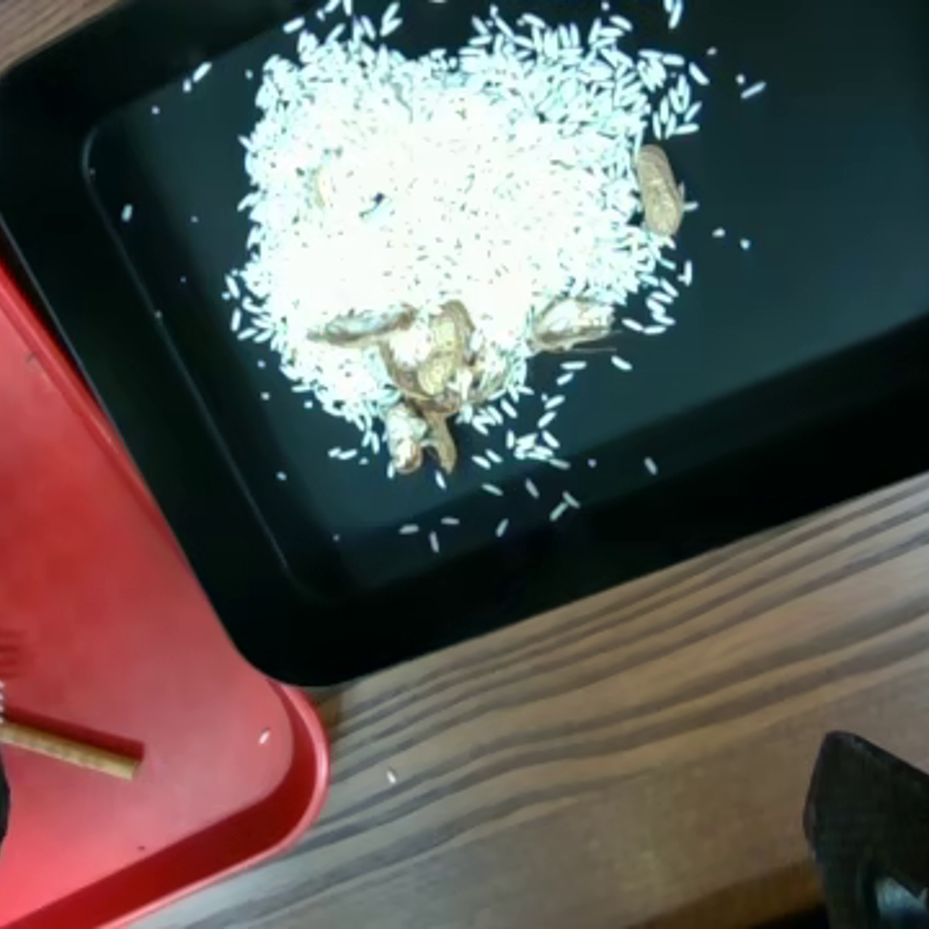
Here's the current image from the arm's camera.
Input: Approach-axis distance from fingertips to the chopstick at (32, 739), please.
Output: 163 mm
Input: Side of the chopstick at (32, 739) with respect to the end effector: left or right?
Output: Left
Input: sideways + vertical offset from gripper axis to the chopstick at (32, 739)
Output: 138 mm to the left, then 149 mm down
